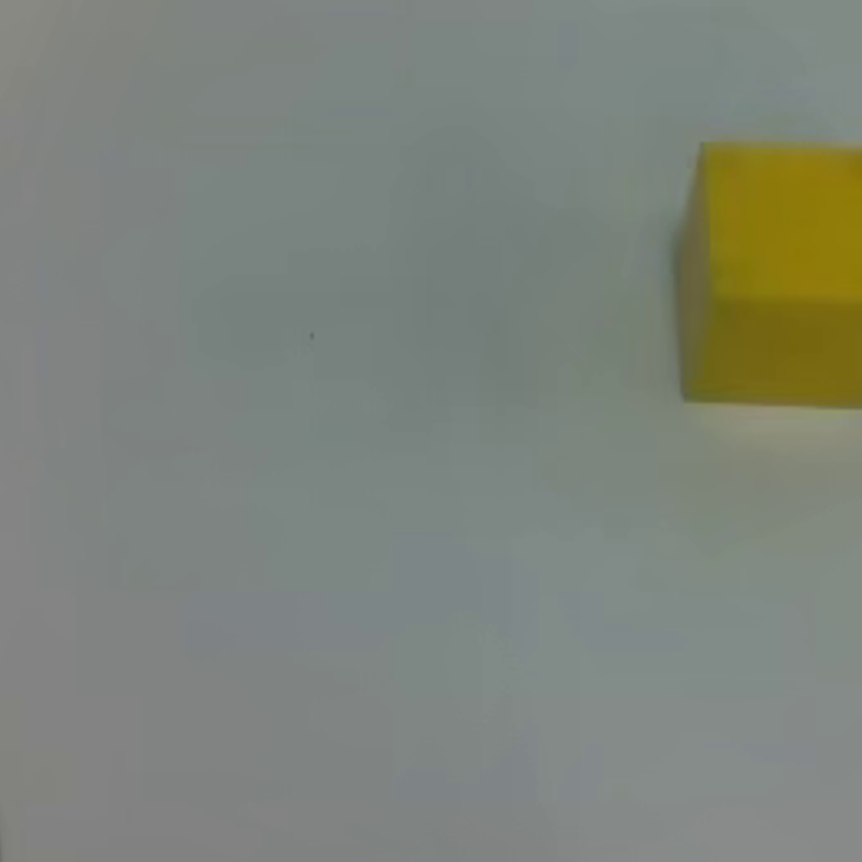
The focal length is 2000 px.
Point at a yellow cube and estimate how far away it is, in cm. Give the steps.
Position in the image: (790, 252)
Opposite edges: (792, 146), (792, 404)
Apparent span = 404 - 146 = 258 px
Physical span ≈ 5.4 cm
Distance = focal length · physical span / apparent span = 2000 · 5.4 / 258 = 41.9 cm
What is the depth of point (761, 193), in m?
0.398
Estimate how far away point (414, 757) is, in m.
0.366
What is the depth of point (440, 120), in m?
0.464
